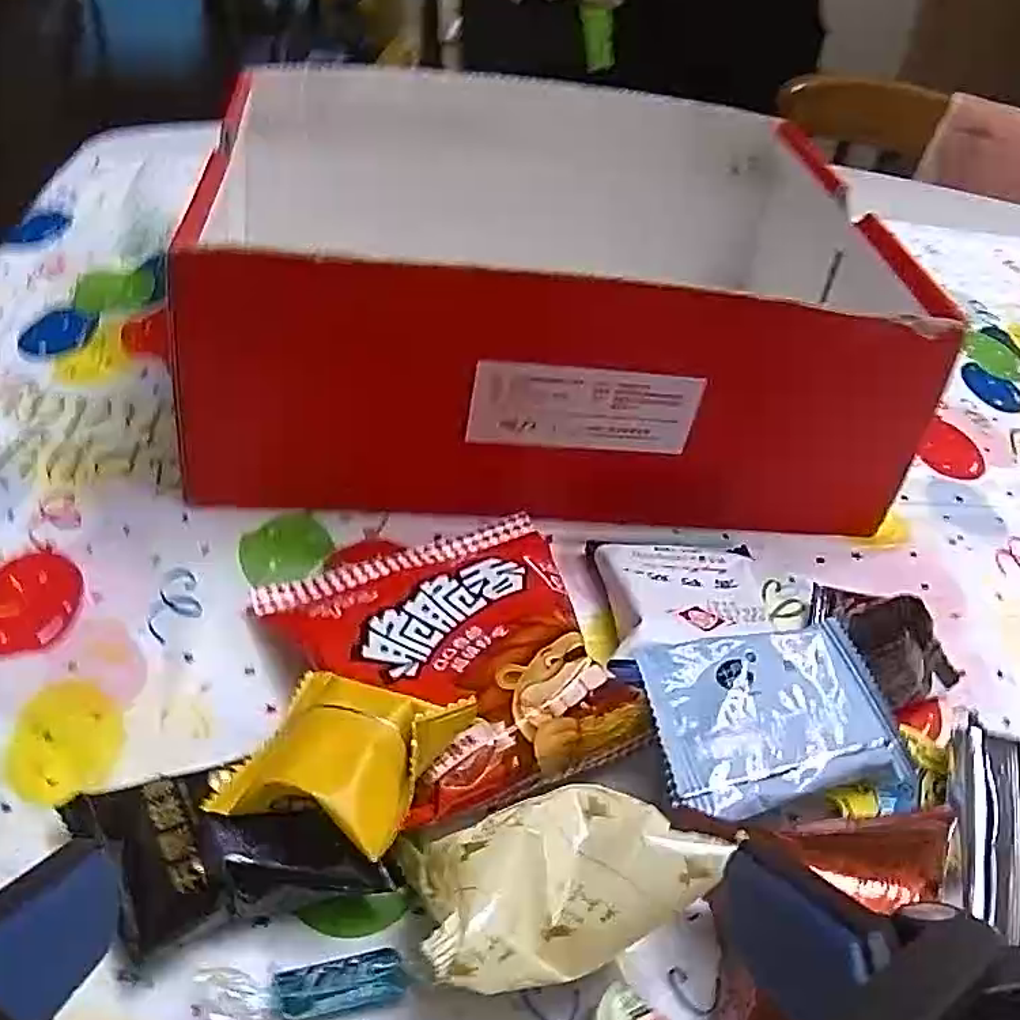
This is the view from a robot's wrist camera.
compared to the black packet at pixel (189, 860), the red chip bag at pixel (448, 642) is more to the right in this shot.
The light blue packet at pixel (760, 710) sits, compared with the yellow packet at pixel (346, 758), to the right in the photo.
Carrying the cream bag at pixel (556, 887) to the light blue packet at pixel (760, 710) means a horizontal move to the right in the frame.
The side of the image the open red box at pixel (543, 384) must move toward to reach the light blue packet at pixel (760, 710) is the right.
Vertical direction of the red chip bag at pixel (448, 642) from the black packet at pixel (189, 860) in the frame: up
